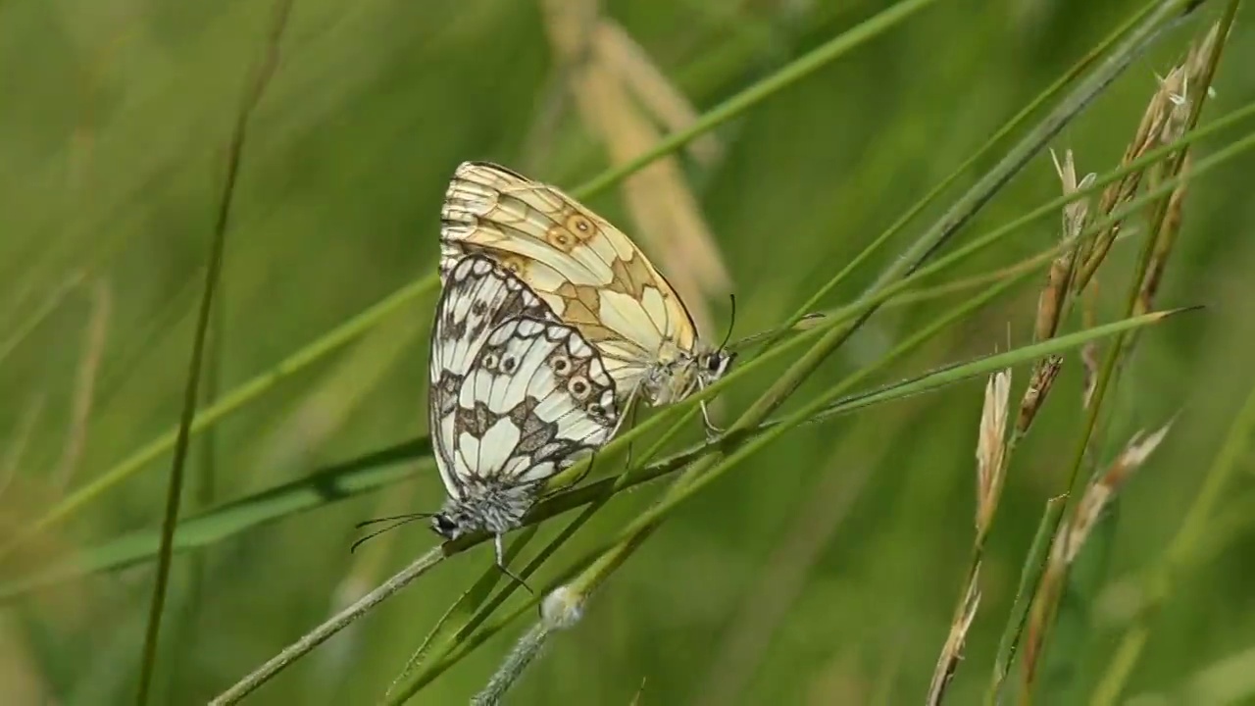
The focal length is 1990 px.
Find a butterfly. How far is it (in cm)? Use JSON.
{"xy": [509, 398], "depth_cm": 17.3}
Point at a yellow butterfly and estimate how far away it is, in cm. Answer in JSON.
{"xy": [581, 280], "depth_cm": 20.4}
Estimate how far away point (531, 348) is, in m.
0.17
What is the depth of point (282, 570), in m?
0.23
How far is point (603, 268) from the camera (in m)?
0.20
